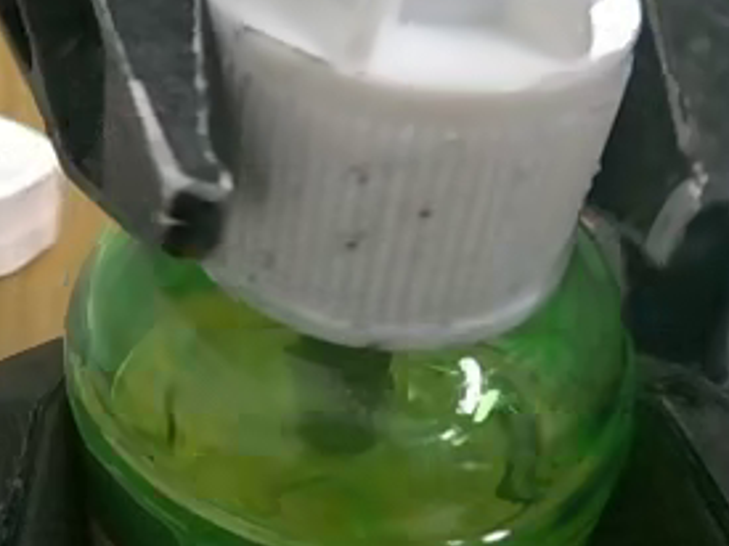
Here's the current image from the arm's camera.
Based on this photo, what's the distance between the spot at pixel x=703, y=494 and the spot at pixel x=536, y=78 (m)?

0.031 meters

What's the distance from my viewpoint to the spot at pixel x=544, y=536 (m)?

0.076 meters

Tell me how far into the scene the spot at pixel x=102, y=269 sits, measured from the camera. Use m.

0.074 meters

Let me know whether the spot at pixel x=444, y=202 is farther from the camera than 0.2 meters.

no

